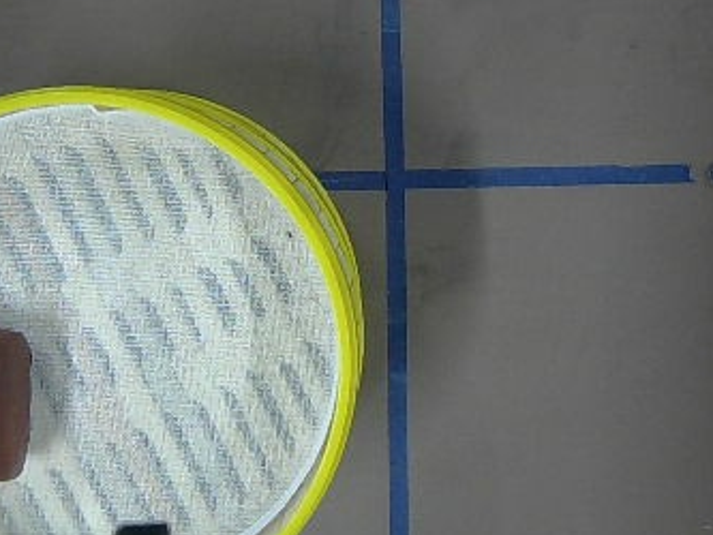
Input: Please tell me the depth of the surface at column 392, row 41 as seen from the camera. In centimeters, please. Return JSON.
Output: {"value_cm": 50.1}
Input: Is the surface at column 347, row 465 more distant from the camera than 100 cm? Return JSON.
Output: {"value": false}
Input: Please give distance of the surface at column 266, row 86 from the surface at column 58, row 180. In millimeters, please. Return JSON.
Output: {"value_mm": 124}
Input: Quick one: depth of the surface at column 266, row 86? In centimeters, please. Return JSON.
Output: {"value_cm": 50.6}
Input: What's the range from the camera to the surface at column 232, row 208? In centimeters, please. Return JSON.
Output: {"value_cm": 43.2}
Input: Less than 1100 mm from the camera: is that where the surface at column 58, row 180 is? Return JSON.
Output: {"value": true}
